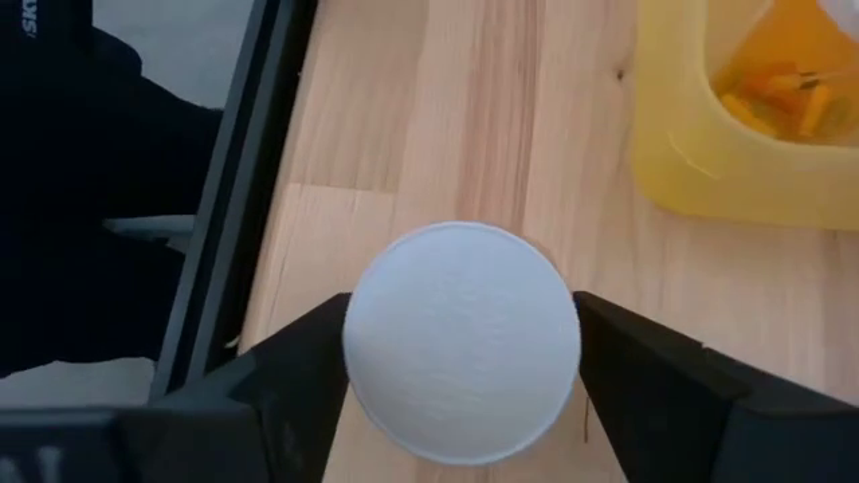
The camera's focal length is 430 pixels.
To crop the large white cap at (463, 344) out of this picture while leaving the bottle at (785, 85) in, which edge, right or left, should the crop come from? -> Left.
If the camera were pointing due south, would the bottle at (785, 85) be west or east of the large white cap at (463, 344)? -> West.
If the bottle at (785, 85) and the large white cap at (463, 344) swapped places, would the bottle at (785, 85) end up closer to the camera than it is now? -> Yes.
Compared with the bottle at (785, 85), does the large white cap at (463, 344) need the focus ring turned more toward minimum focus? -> Yes.
